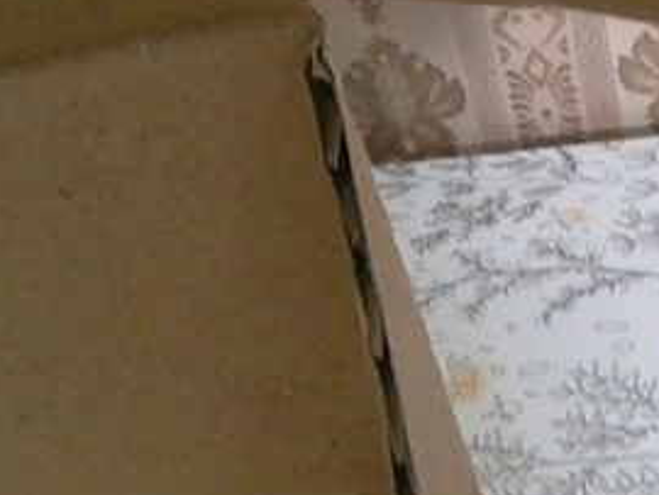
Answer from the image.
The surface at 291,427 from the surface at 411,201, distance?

0.333 m

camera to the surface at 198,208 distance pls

0.092 m

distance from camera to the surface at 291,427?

0.104 m

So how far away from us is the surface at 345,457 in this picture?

0.104 m

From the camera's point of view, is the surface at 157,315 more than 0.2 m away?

no

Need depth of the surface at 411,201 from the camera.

0.432 m

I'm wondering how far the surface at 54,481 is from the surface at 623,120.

0.367 m

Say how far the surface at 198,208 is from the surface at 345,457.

0.032 m

